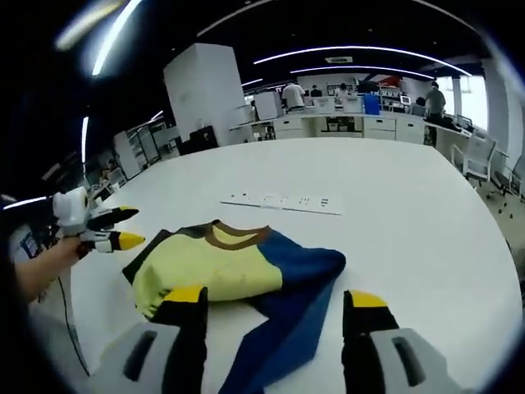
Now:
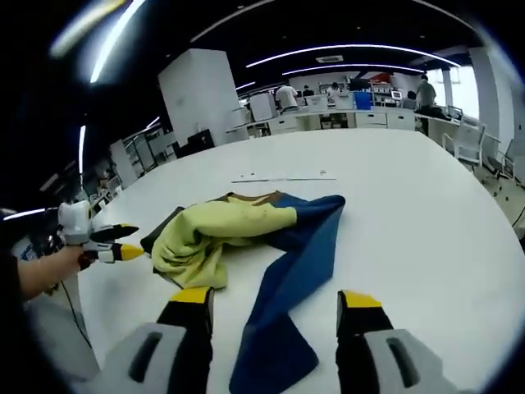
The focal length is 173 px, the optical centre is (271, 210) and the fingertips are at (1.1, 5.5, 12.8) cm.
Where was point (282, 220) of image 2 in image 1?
[265, 287]
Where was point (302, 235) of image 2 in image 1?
[293, 303]
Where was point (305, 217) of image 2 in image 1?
[293, 282]
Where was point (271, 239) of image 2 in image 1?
[255, 301]
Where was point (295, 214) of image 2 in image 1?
[281, 279]
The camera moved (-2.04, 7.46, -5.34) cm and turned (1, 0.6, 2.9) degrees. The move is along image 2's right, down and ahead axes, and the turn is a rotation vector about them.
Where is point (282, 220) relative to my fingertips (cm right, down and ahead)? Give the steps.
Match in image 1: (265, 287)
Lens distortion: small
Without the rotation = (265, 287) rotated by (-1, -0.6, -2.9) degrees = (267, 291)
Parallax in y = 291 - 220 = 71 px
Pixels from centre = 291 - 210 = 81 px
Depth = (focal length * move down - pixels from centre * move ahead) / parallax = (173 * 7.46 - 81 * (-5.34)) / 71 = (1290.58 - (-432.54)) / 71 = 1723.12 / 71 = 24.3 cm
Right of the camera = (x - centre x) * depth / focal length = (282 - 271) * 24.3 / 173 = 1.5 cm
Down from the camera = (y - centre y) * depth / focal length = (220 - 210) * 24.3 / 173 = 1.4 cm
Offset = (right, down, depth) - fingertips = (1.5, 1.4, 24.3) - (1.1, 5.5, 12.8) = (0.4, -4.1, 11.5) cm
Between the fingers? no
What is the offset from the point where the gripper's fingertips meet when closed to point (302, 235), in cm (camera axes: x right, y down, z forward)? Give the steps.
Match in image 1: (293, 303)
Lens distortion: too large to triangulate
Depth by eye ≈ 22.6 cm
Right of the camera = (x - centre x) * depth / focal length = (302 - 271) * 22.6 / 173 = 4.0 cm
Down from the camera = (y - centre y) * depth / focal length = (235 - 210) * 22.6 / 173 = 3.3 cm
Offset = (right, down, depth) - fingertips = (4.0, 3.3, 22.6) - (1.1, 5.5, 12.8) = (2.9, -2.2, 9.8) cm
Between the fingers? no
